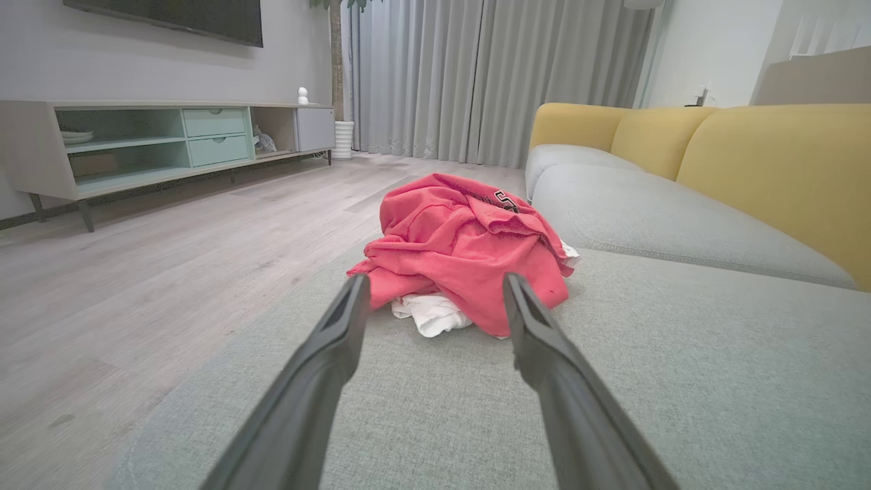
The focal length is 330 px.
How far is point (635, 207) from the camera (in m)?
0.800
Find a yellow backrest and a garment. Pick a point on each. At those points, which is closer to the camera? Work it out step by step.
Yellow backrest: at (776, 157), depth ≈ 92.0 cm
Garment: at (467, 235), depth ≈ 29.8 cm
Comparison: 29.8 < 92.0
Closer to the camera: garment
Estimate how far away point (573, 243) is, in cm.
72.1
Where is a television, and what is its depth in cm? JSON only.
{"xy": [225, 19], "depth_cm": 199.2}
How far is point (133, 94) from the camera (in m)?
1.653
